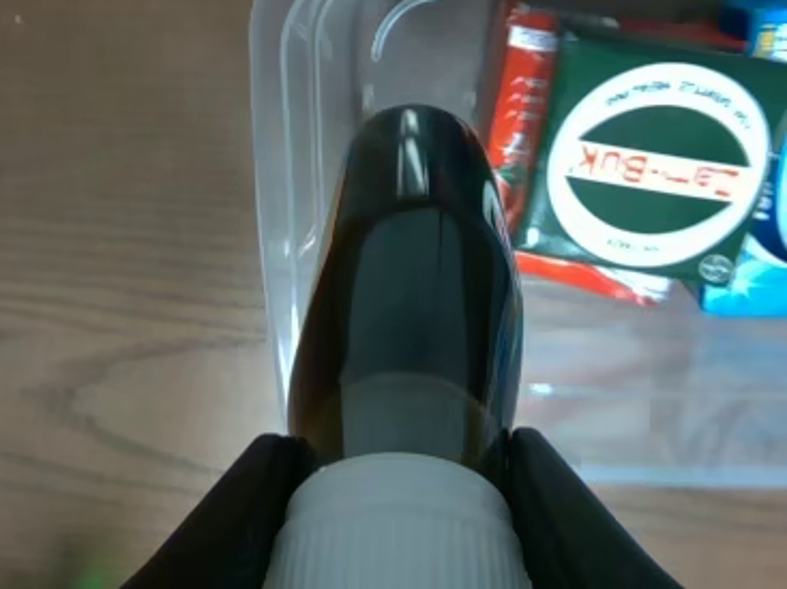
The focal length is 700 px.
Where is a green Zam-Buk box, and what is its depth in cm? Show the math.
Location: (667, 112)
Edge pixels: (641, 270), (683, 47)
Size in pixels = √((683 − 641)² + (270 − 47)²) = 227 px
Real size ≈ 6.0 cm
Depth = focal length × real size / size in pixels = 700 × 6.0 / 227 = 18.5 cm
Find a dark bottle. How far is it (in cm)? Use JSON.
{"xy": [410, 339], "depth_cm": 9.5}
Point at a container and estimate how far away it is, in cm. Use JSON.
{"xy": [678, 399], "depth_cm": 28.2}
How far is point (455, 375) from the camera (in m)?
0.093
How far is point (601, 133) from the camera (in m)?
0.176
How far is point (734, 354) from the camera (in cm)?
27.3
